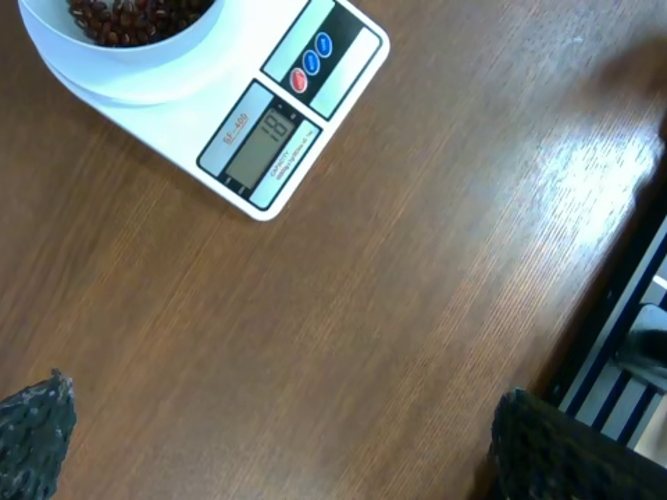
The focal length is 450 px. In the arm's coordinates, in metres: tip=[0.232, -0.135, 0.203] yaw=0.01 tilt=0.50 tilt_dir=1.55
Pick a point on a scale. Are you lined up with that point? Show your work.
Scale: pixel (239, 109)
Going straight down, the gripper lands at: (284, 312)
Gap right in the image ~ -0.031 m
Gap up in the image ~ 0.132 m
Image right, in the arm's axes = (cos(yaw), sin(yaw)) = (cos(0.01), sin(0.01)) = (1.000, 0.010)
Image up, in the arm's axes = (-sin(yaw), cos(yaw)) = (-0.010, 1.000)
Move = gap right * image right + gap up * image up = -0.031 * (1.000, 0.010) + 0.132 * (-0.010, 1.000) = (-0.032, 0.132) m
Target = tip + move = (0.232, -0.135) + (-0.032, 0.132) = (0.200, -0.003) m
Distance to move = sqrt((-0.032)**2 + 0.132**2) = 0.136 m
Lined up (within 0.02 m)? 0.136 >= 0.02, so no
